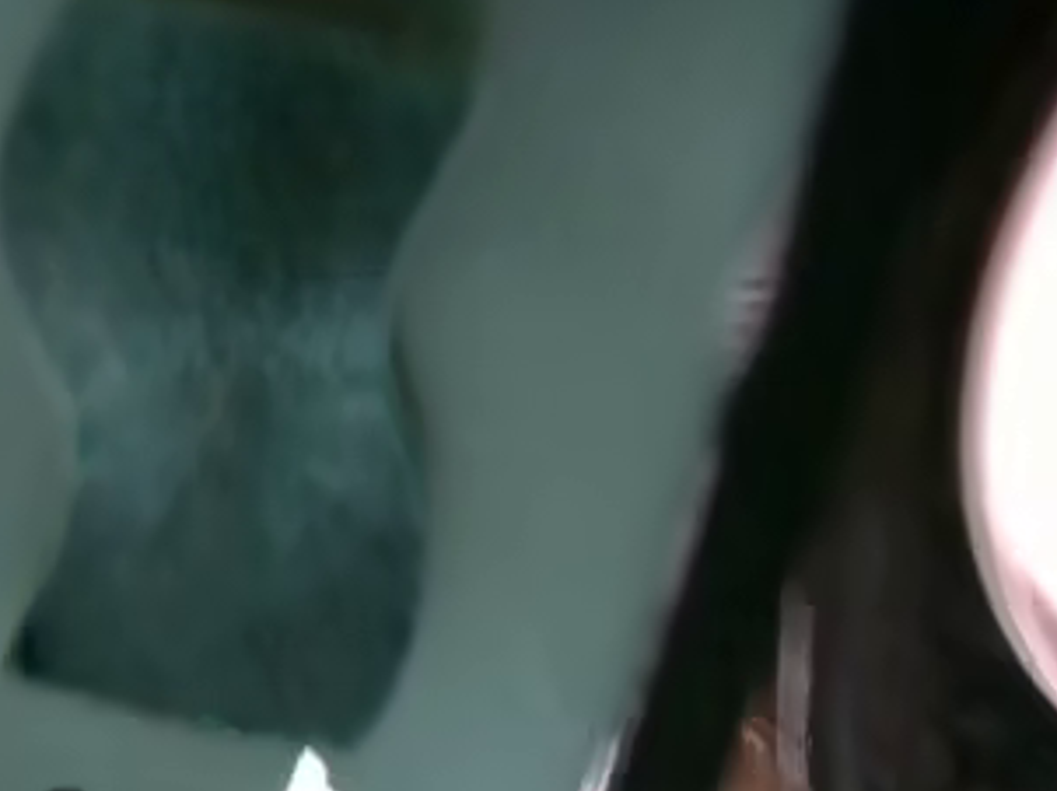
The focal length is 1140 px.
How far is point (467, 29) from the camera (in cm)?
18.6
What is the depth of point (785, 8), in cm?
18.6
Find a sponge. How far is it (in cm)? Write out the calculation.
Position in the image: (239, 348)
Endpoints: (178, 717), (243, 9)
Apparent span = √((243 − 178)² + (717 − 9)²) = 711 px
Actual span ≈ 11.7 cm
Distance = focal length × actual span / apparent span = 1140 × 11.7 / 711 = 18.8 cm
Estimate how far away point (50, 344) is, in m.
0.186
